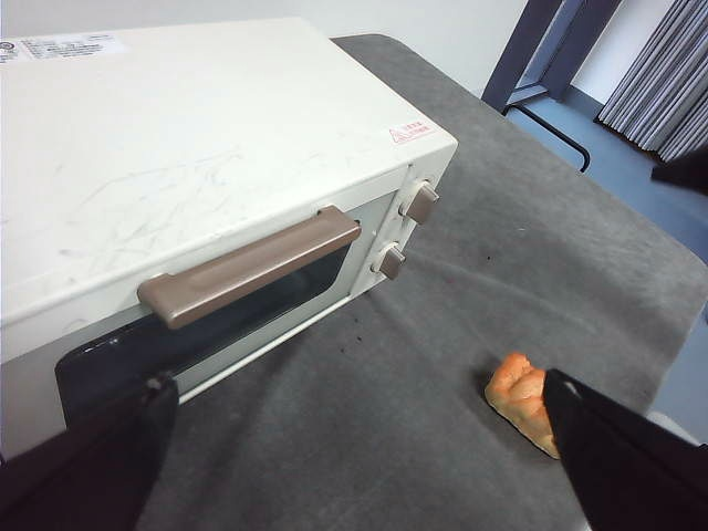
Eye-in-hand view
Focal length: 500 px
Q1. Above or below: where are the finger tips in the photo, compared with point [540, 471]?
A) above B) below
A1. A

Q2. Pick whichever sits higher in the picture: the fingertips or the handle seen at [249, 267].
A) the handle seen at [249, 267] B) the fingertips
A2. A

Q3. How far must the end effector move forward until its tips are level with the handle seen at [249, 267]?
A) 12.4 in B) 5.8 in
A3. B

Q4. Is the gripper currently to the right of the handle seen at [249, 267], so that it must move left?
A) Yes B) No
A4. A

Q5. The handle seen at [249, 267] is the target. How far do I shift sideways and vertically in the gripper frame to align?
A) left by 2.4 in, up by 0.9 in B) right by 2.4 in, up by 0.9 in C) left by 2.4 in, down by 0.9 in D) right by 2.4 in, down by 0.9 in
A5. C

